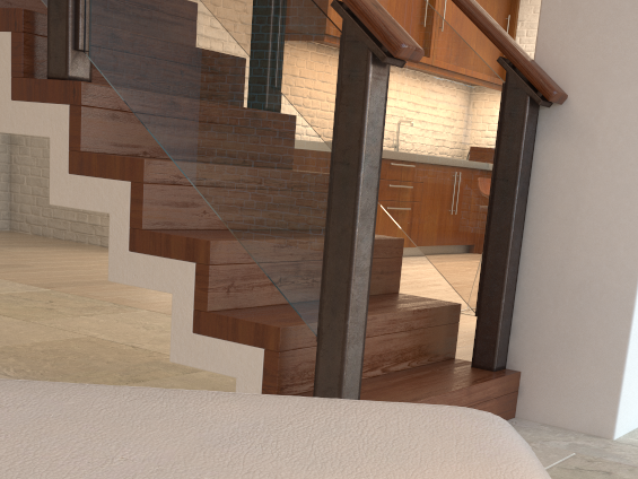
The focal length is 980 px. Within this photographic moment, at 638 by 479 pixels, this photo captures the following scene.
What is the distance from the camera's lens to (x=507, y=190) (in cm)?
315

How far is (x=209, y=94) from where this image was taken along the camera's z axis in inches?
107

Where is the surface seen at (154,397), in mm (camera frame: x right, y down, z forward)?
(-166, 158, 994)

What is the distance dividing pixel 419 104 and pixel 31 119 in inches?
47.9

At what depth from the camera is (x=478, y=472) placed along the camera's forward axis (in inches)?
34.4

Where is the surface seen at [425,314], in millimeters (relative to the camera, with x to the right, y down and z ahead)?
(339, 237, 3149)

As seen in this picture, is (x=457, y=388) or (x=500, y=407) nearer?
(x=457, y=388)

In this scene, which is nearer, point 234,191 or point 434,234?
point 234,191

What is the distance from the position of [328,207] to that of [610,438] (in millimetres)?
1281

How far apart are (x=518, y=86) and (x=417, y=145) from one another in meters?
0.41

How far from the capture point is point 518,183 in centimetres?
313

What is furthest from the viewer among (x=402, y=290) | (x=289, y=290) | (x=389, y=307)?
(x=402, y=290)

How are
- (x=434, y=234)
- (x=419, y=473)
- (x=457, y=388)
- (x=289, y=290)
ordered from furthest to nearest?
(x=434, y=234)
(x=457, y=388)
(x=289, y=290)
(x=419, y=473)

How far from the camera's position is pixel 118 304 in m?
4.94

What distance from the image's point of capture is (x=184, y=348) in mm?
2732

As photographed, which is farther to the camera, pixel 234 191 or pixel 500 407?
pixel 500 407

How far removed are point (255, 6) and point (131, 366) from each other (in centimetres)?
147

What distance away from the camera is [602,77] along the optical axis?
3072 mm

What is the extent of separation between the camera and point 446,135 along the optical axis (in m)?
3.32

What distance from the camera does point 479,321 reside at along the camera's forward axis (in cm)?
320

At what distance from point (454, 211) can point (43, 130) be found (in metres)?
1.29

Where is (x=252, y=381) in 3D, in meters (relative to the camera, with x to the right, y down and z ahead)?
(-0.18, 0.37, 2.60)

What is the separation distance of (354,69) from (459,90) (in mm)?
958
